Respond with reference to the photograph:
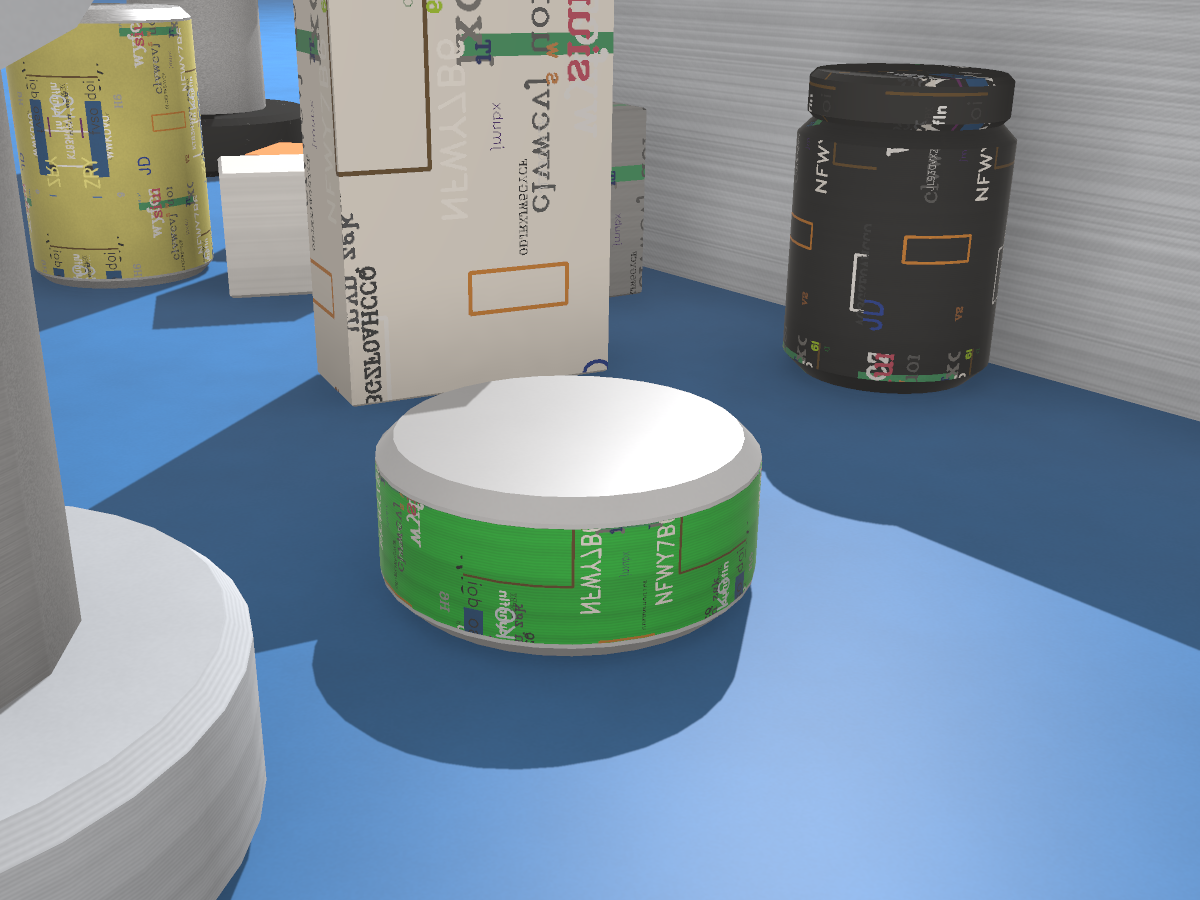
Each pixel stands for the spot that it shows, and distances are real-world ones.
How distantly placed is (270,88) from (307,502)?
1090 millimetres

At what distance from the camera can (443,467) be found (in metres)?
0.26

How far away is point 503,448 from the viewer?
0.894ft

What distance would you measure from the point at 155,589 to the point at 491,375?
8.58 inches

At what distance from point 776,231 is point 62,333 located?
0.28 meters

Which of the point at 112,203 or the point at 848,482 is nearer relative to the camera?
the point at 848,482

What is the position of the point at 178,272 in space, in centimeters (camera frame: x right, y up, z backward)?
(-17.8, 7.5, -54.6)

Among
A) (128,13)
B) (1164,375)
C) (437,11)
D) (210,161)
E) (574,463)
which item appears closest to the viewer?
(574,463)

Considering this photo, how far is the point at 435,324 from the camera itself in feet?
1.33

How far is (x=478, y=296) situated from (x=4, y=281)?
0.24 metres

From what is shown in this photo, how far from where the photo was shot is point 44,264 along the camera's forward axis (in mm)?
537

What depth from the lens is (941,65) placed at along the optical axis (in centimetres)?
43.5

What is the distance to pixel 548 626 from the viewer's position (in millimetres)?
254

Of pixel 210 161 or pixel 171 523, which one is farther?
pixel 210 161

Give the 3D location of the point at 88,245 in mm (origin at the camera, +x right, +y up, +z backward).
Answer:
(-209, 83, -526)

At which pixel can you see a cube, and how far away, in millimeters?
[265,225], 517 millimeters

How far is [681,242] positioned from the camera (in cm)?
56.6

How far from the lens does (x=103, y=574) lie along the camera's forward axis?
0.706 ft
